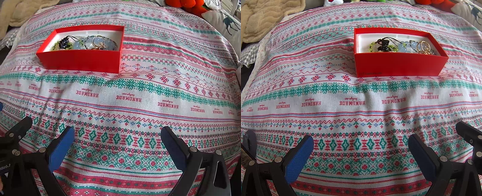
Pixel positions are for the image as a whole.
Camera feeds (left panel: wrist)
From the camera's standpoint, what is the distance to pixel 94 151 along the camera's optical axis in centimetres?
12.6

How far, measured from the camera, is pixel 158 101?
0.565ft

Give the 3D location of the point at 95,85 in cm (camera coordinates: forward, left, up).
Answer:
(17.6, 4.2, 2.2)

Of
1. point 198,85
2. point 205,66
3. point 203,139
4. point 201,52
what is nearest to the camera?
point 203,139

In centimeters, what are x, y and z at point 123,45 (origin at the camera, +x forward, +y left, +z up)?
(23.8, -0.8, 13.2)

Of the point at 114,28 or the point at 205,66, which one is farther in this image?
the point at 205,66

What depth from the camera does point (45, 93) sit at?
17.3cm

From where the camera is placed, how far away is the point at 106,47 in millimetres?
179

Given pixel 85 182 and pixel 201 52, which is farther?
pixel 201 52

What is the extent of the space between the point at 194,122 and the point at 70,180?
227 millimetres

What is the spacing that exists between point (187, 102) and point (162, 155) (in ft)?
0.367

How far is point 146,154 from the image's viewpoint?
0.127 metres

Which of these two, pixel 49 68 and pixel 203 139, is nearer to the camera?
pixel 203 139

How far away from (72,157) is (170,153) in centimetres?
12.5

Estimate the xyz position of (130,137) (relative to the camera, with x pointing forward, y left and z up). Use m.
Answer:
(0.140, -0.014, -0.056)

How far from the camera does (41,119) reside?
145 millimetres

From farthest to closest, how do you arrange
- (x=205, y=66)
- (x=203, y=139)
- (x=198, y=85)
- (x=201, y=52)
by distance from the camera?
1. (x=201, y=52)
2. (x=205, y=66)
3. (x=198, y=85)
4. (x=203, y=139)

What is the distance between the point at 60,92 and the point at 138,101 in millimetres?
144

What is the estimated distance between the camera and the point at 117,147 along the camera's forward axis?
12.9cm

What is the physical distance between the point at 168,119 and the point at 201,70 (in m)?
0.178

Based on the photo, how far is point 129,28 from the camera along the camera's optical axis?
25.3 centimetres

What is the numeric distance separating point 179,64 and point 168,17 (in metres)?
0.265

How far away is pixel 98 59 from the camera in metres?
0.169
